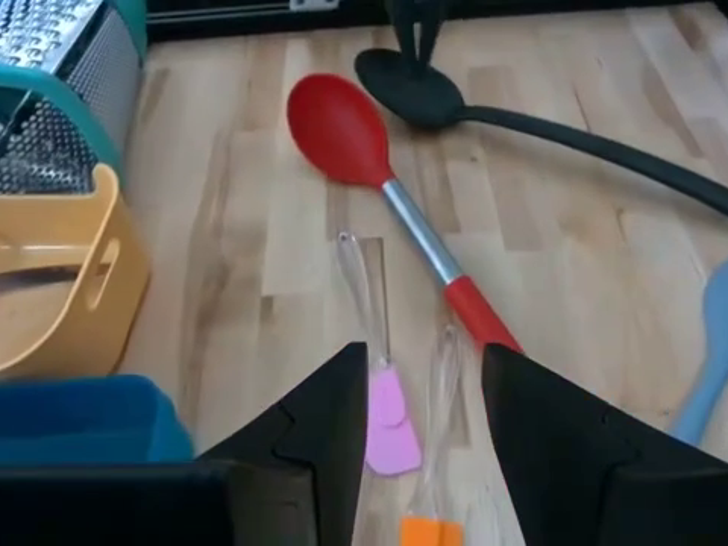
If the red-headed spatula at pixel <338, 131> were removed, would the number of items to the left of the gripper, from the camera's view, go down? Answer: yes
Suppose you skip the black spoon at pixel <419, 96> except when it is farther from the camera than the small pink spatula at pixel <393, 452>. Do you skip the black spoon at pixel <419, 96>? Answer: no
